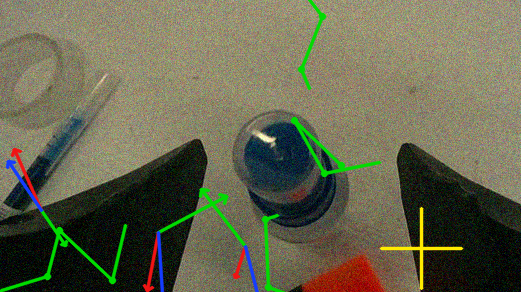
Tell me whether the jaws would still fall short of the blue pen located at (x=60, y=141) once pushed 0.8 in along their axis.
yes
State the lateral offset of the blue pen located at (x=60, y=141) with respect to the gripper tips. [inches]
left: 5.2 in
